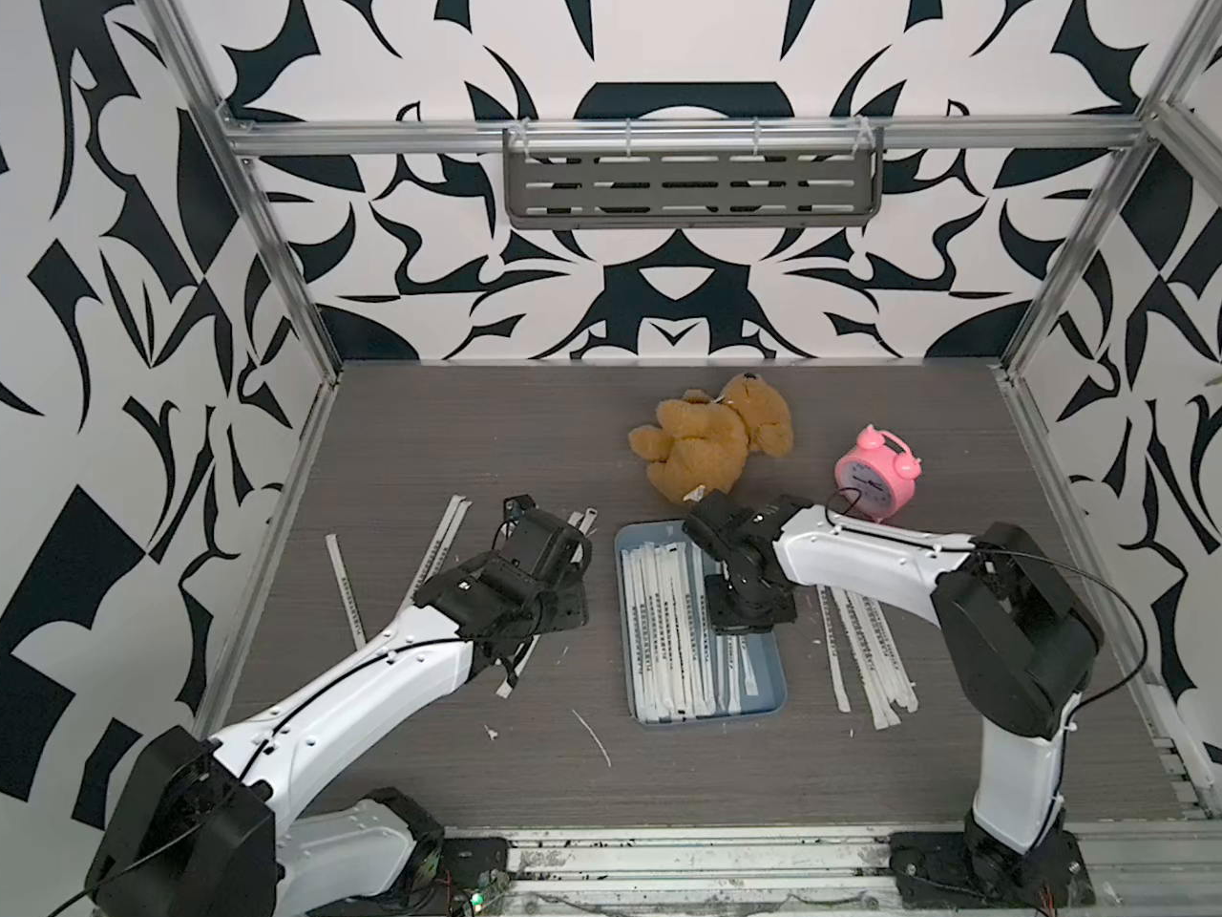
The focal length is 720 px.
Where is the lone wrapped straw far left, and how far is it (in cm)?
(334, 549), 99.9 cm
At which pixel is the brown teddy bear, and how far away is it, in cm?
(698, 448), 97.3 cm
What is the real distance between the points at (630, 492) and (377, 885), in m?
0.577
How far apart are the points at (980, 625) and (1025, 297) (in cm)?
85.2
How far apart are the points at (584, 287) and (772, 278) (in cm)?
30.0
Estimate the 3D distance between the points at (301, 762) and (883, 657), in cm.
69.5
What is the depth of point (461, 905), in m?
0.733
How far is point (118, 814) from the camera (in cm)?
42.5
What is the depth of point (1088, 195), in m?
1.036
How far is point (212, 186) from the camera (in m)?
0.963
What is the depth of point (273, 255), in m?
1.070
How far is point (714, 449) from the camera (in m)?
0.988
